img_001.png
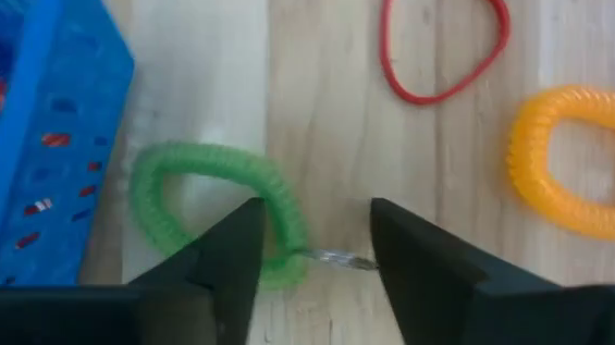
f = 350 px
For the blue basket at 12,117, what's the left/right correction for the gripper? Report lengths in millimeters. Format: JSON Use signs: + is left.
{"left_mm": 55}
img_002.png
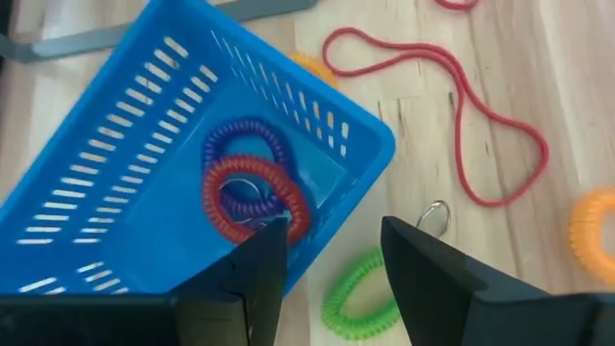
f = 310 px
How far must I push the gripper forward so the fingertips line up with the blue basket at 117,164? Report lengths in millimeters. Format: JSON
{"answer_mm": 54}
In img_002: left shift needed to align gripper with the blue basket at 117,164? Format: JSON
{"answer": true}
